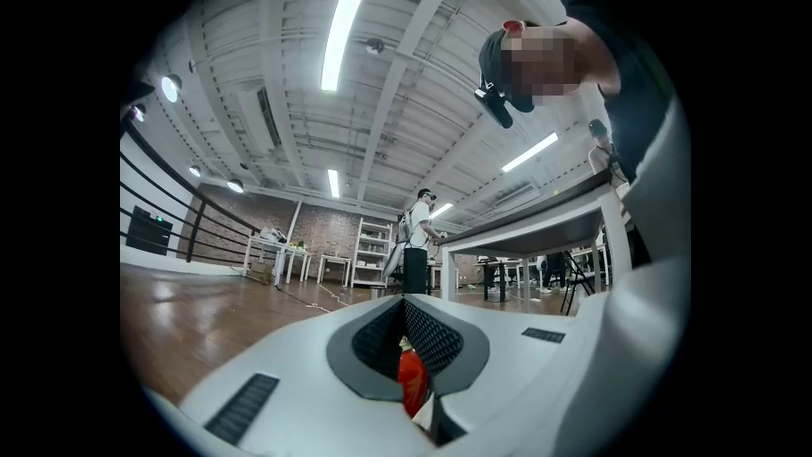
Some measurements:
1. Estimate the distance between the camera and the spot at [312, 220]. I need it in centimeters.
401 cm.
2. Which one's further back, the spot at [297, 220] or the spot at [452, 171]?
The spot at [297, 220].
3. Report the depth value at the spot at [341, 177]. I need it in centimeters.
371 cm.
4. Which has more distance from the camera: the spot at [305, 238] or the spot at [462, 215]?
The spot at [462, 215].
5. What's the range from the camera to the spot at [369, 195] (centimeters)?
461 cm.
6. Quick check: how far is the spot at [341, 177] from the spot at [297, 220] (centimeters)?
210 cm.
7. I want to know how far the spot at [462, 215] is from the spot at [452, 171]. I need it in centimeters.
266 cm.
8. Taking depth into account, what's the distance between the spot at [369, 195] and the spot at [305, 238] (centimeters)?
261 cm.
